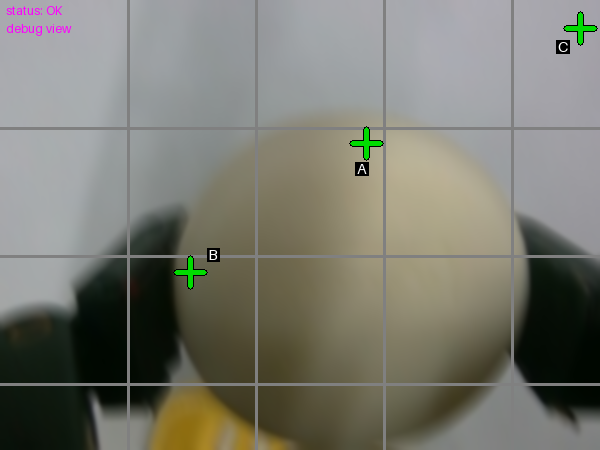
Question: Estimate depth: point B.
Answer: Depth: 7.5 cm.

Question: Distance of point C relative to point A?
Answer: It comes to 16.5 cm.

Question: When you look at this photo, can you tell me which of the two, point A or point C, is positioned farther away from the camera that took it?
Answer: That would be point C.

